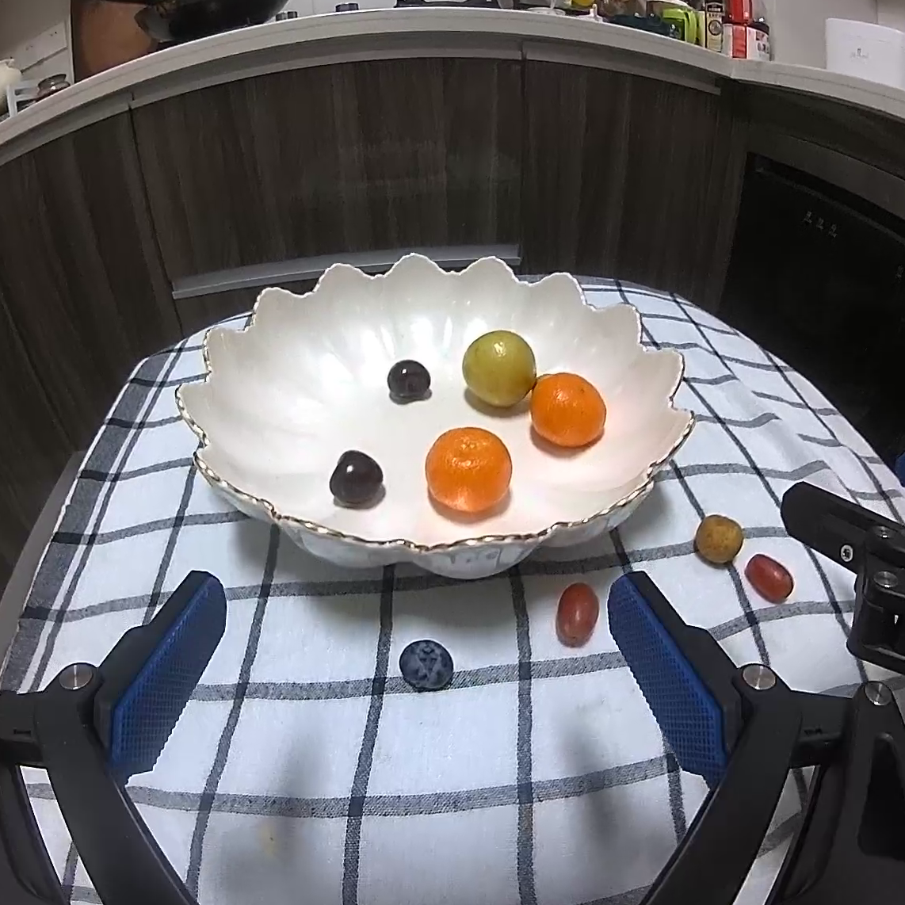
Who's closer to the camera, the pale counter seen at column 342, row 32 or the blueberry seen at column 426, row 665?
A. the pale counter
B. the blueberry
=> B. the blueberry
1 cm of clearance, enough for the dark cherry seen at column 356, row 478?
A. No
B. Yes
=> A. No
Is the green-yellow fruit seen at column 499, row 368 nearer to the camera than the dark cherry seen at column 356, row 478, or the other way round?
A. the green-yellow fruit
B. the dark cherry
=> B. the dark cherry
Which has the lower depth value, the red tomato seen at column 576, row 613 or the cloth seen at column 342, row 811?
A. the cloth
B. the red tomato
=> A. the cloth
Say the depth of the bowl seen at column 280, row 343.
A. 16 cm
B. 23 cm
C. 33 cm
D. 48 cm
=> C. 33 cm
